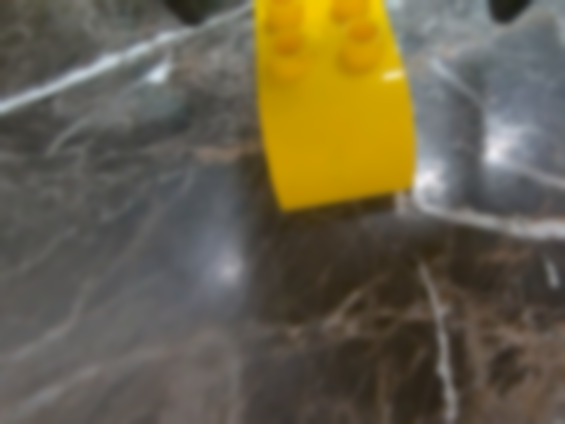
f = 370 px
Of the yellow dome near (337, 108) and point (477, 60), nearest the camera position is the yellow dome near (337, 108).
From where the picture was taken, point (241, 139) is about 10.1 centimeters away.
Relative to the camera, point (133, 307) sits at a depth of 8.5 centimeters.
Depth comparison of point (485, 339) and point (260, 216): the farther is point (260, 216).
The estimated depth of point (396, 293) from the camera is 7.3 centimeters.
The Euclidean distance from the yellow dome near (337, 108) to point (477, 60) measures 5.3 centimeters.
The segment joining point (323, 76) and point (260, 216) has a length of 3.3 centimeters.
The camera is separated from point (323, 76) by 7.8 centimeters.
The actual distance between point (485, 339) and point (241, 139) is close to 7.3 centimeters.
